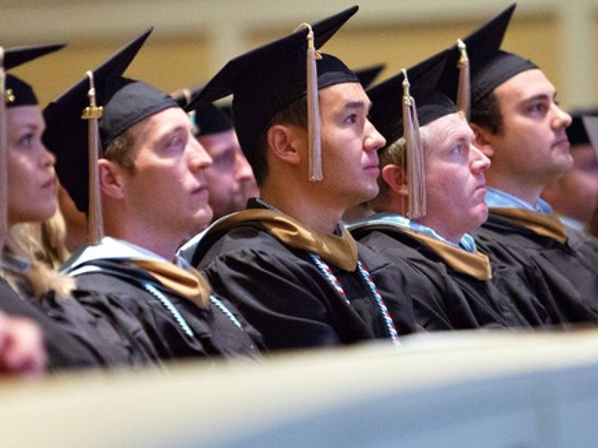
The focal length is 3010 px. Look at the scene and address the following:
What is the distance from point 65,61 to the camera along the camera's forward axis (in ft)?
58.1

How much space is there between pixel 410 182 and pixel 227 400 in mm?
5054

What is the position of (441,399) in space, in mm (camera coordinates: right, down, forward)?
(163, 199, 3425)

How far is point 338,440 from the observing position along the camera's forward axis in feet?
10.2

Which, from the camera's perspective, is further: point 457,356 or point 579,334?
point 579,334

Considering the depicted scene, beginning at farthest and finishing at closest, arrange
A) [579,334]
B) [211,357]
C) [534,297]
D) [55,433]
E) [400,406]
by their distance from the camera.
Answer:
[534,297]
[211,357]
[579,334]
[400,406]
[55,433]

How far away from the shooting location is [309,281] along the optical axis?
7293mm

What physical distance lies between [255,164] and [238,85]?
0.21m

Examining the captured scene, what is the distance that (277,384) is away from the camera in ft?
10.1

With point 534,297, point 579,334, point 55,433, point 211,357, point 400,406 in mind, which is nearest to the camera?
point 55,433

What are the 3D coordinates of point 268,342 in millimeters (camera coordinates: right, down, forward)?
(-73, 287, 7286)

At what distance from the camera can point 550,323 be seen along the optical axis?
29.6 feet

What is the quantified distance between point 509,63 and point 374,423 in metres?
6.11

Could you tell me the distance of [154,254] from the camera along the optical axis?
724 centimetres

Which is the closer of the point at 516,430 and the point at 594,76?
the point at 516,430

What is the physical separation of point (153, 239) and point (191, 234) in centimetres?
26

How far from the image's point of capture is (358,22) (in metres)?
17.4

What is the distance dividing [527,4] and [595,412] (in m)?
13.4

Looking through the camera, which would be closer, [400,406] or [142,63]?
[400,406]

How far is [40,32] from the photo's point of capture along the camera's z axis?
17871mm

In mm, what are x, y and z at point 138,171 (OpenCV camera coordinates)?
(-392, -129, 7343)

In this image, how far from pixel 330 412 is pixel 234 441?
0.21 meters

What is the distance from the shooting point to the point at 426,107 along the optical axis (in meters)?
8.45
